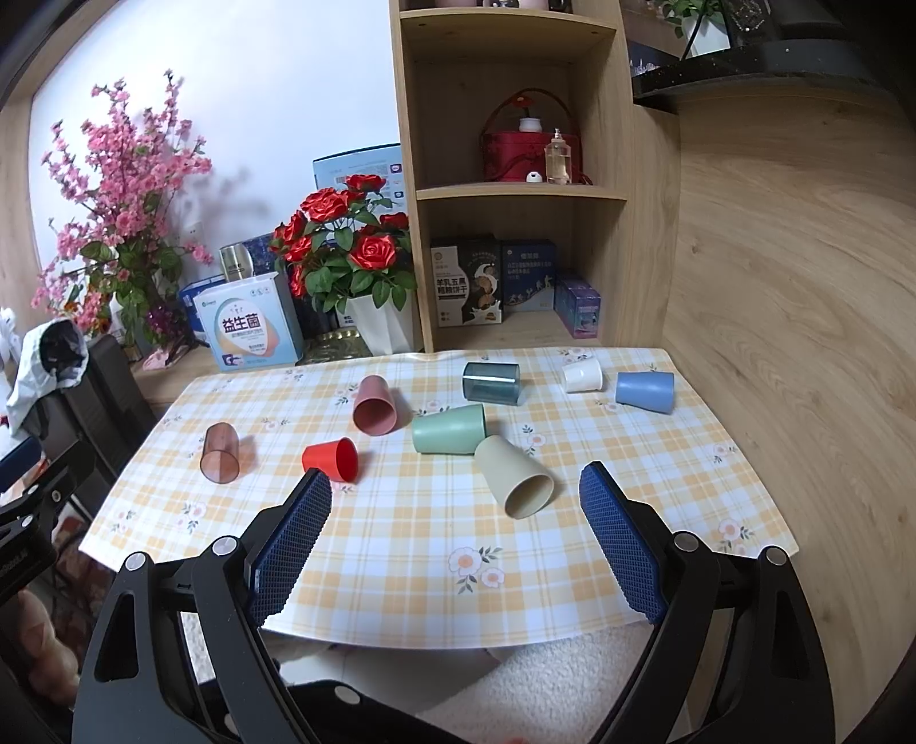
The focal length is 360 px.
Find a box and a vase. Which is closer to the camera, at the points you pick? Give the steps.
Box: at (465, 264), depth ≈ 85.7 cm
Vase: at (389, 329), depth ≈ 73.8 cm
Comparison: 73.8 < 85.7
Closer: vase
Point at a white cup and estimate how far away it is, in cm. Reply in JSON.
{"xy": [583, 375], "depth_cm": 60.1}
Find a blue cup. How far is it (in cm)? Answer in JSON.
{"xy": [650, 391], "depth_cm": 54.0}
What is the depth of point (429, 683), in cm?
58.1
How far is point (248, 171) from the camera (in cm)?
82.3
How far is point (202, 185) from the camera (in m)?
0.82
